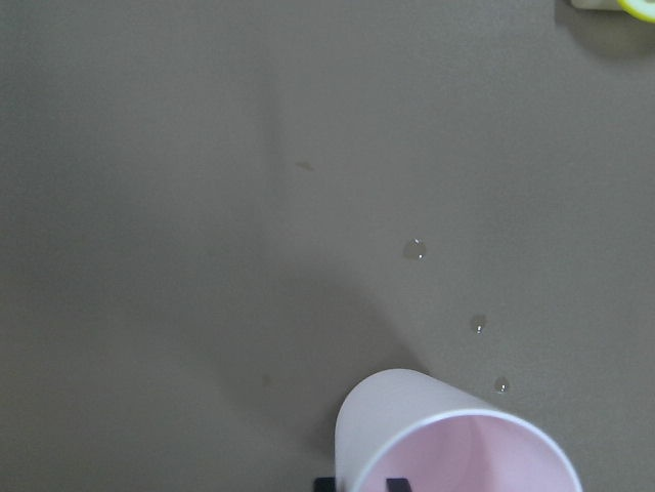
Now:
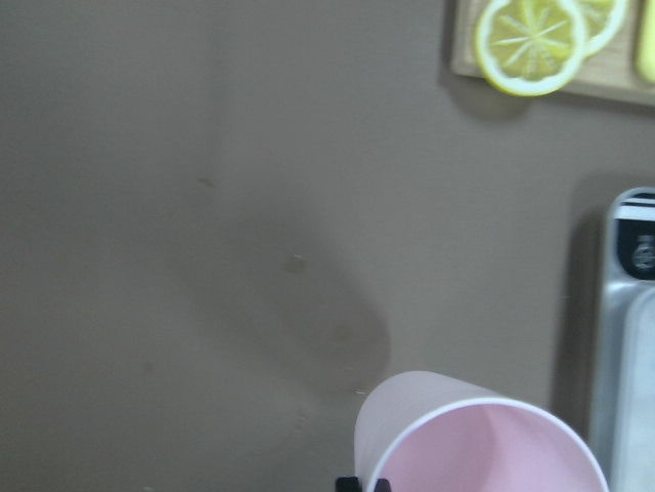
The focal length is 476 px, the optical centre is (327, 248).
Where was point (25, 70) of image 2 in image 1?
[150, 68]
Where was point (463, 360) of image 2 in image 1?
out of view
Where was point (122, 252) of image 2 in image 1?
[289, 263]
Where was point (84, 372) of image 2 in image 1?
[267, 408]
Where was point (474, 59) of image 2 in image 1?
out of view
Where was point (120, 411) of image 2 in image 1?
[313, 448]
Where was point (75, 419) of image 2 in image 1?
[265, 464]
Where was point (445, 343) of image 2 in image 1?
out of view
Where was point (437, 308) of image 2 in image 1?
out of view
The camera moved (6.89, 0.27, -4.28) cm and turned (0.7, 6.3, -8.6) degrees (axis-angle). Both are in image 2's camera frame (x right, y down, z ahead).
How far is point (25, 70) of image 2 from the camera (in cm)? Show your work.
Match in image 1: (150, 68)
Lens distortion: small
Without the rotation = (150, 68) rotated by (-0.7, -6.3, 8.6) degrees = (119, 37)
Disparity in x = 119 - 25 = 94 px
Pixels from centre = 119 - 327 = -208 px
Depth = (focal length · move right - pixels from centre · move ahead) / disparity = (476 · 6.89 - (-208) · (-4.28)) / 94 = (3279.64 - 890.24) / 94 = 2389.4 / 94 = 25.4 cm
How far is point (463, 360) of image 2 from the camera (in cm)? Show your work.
Match in image 1: out of view, so can't triangulate
Depth by eye ≈ 29.4 cm
